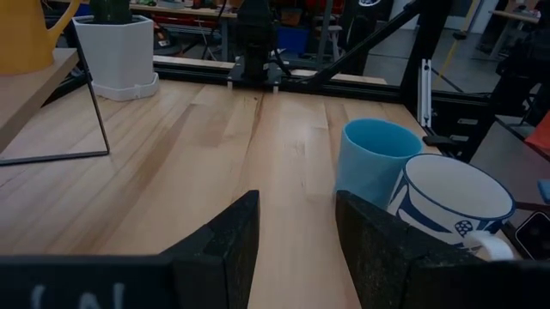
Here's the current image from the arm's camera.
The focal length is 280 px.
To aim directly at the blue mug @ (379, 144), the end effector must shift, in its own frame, down.
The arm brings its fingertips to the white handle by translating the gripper 135 millimetres right, 67 millimetres down and 71 millimetres forward.
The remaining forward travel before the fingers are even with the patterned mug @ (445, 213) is 82 millimetres.
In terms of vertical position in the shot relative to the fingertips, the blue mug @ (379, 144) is further up.
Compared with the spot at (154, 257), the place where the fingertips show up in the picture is higher.
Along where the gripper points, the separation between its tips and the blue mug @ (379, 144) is 241 millimetres.
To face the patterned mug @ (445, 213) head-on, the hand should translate 114 millimetres right and 53 millimetres down.
